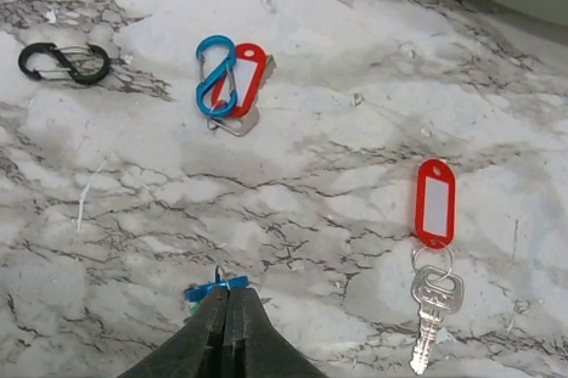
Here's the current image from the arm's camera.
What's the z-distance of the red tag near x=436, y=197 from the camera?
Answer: The red tag near x=436, y=197 sits about 246 millimeters away.
